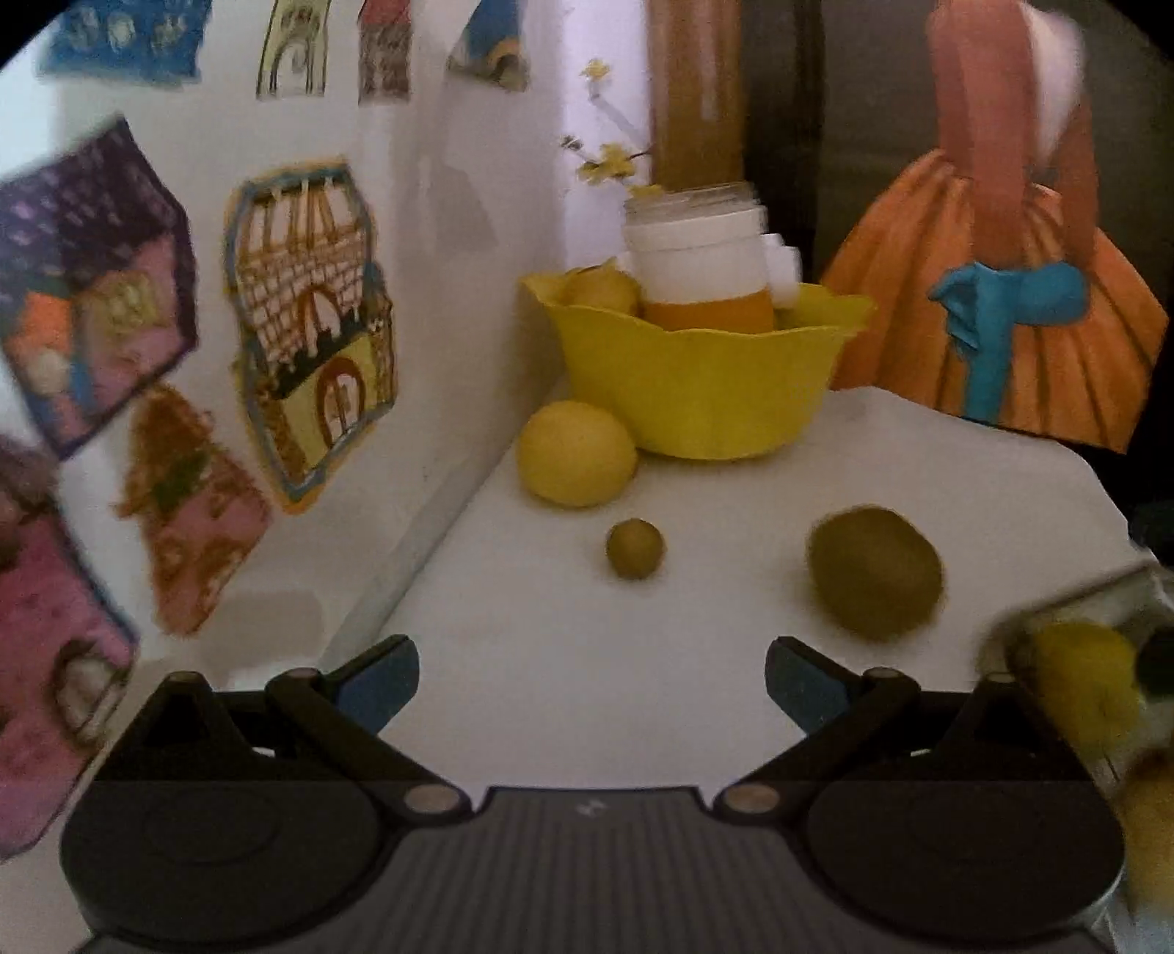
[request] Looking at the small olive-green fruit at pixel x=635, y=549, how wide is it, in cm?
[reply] 3 cm.
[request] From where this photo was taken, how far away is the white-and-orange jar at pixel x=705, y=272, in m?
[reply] 0.27 m.
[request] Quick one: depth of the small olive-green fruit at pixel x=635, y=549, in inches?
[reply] 9 in.
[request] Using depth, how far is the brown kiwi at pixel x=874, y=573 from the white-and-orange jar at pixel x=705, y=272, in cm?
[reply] 18 cm.
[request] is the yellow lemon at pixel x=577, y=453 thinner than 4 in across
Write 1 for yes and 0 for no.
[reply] 1
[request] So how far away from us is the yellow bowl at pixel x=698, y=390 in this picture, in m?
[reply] 0.27 m.
